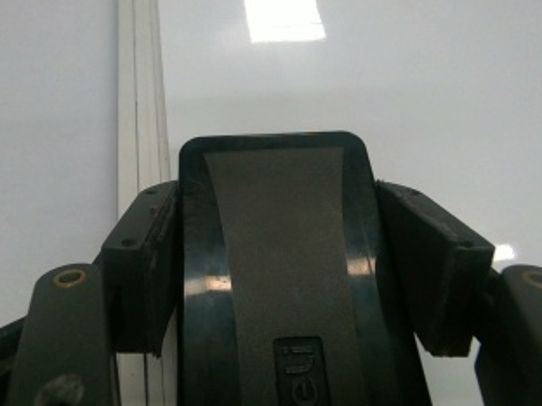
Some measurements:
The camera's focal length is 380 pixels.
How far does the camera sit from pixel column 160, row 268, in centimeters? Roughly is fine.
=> 7 cm
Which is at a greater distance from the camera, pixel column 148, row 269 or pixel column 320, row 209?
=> pixel column 320, row 209
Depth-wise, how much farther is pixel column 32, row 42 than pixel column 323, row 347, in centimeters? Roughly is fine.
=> 9 cm
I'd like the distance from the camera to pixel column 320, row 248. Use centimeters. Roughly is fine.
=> 8 cm
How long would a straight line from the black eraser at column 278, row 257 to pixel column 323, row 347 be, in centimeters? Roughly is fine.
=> 2 cm
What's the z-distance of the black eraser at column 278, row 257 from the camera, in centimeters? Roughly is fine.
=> 8 cm
